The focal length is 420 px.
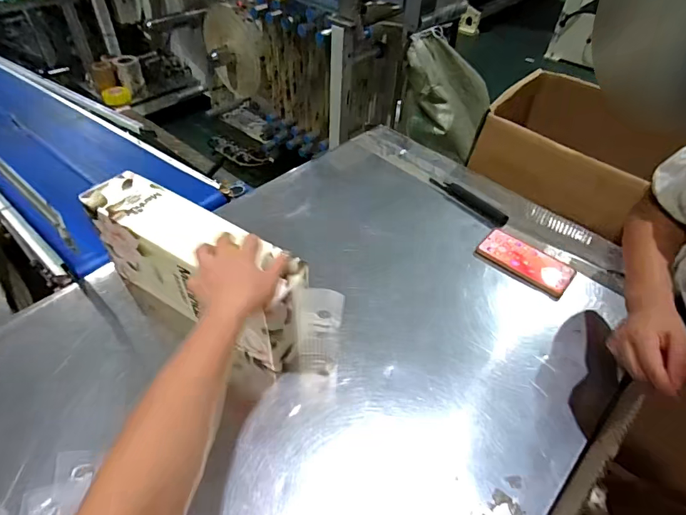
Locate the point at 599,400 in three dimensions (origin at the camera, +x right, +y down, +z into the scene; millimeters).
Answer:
(407, 225, 664)

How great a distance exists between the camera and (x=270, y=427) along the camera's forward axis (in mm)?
543

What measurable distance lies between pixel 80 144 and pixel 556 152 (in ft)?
3.76

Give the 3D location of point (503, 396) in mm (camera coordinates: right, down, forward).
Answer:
(221, 191, 578)

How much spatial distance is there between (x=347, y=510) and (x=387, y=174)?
615 mm

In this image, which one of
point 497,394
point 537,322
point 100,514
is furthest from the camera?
point 537,322

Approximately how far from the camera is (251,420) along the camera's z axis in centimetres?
54.6

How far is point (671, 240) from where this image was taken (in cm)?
59.4

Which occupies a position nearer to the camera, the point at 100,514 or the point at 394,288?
the point at 100,514

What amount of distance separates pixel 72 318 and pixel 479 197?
77.9 centimetres

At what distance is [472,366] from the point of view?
0.62m

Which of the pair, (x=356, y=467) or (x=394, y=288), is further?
(x=394, y=288)

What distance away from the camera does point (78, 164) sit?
108.4cm

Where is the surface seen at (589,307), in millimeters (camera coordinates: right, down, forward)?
(411, 83, 700)

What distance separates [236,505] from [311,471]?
0.09m

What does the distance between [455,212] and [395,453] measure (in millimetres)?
472

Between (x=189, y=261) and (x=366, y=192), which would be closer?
(x=189, y=261)

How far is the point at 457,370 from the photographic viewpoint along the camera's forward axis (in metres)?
0.61

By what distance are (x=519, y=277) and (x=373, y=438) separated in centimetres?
38.6

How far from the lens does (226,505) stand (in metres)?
0.48

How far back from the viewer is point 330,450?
1.742 ft

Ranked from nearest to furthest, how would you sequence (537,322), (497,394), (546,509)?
(546,509) < (497,394) < (537,322)

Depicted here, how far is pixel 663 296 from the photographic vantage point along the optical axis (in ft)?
1.66
